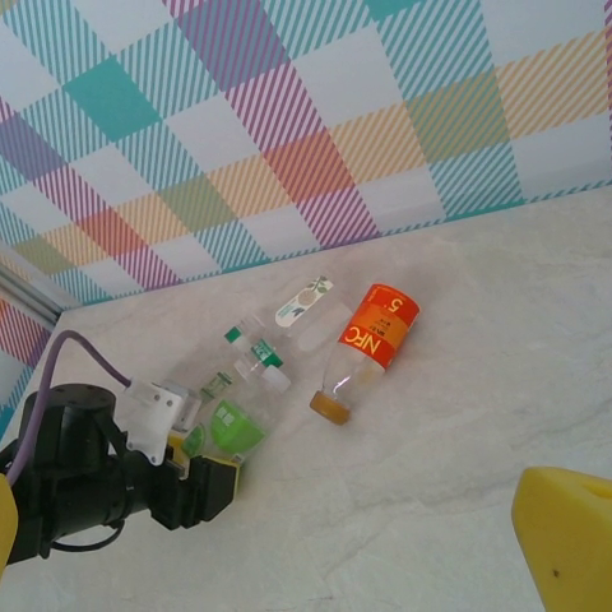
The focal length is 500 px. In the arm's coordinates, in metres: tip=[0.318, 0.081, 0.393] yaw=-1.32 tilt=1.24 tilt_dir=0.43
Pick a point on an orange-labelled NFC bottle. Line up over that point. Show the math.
Orange-labelled NFC bottle: pixel (374, 325)
Spot straight below the gripper: below the image
Gap right in the image: about -0.038 m
Gap up in the image: about 0.292 m
Image right, in the arm's axes = (cos(yaw), sin(yaw)) = (cos(-1.32), sin(-1.32)) = (0.248, -0.969)
Image up, in the arm's axes = (-sin(yaw), cos(yaw)) = (0.969, 0.248)
Move = gap right * image right + gap up * image up = -0.038 * (0.248, -0.969) + 0.292 * (0.969, 0.248) = (0.274, 0.109) m
Target = tip + move = (0.318, 0.081) + (0.274, 0.109) = (0.592, 0.190) m
Distance to move = sqrt(0.274^2 + 0.109^2) = 0.295 m
Lined up before moving (within 0.02 m)? 0.295 >= 0.02, so no
